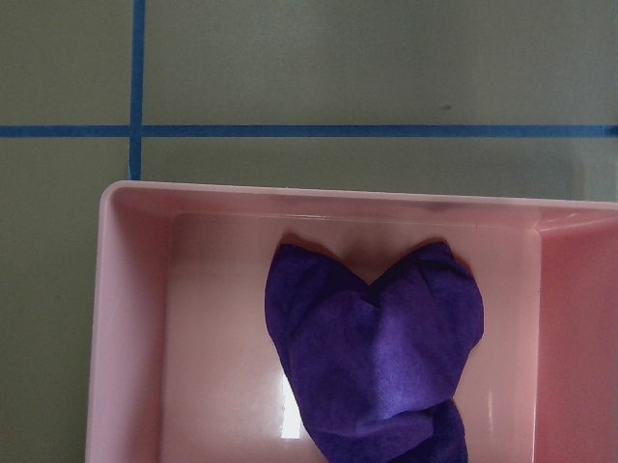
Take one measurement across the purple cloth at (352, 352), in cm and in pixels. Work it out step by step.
Physical size: about 14.3 cm
Edges: (278, 352), (468, 352)
Size in the image = 468 - 278 = 190 px
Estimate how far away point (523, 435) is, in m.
0.360
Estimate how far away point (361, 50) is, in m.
0.377
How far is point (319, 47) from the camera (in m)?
0.377
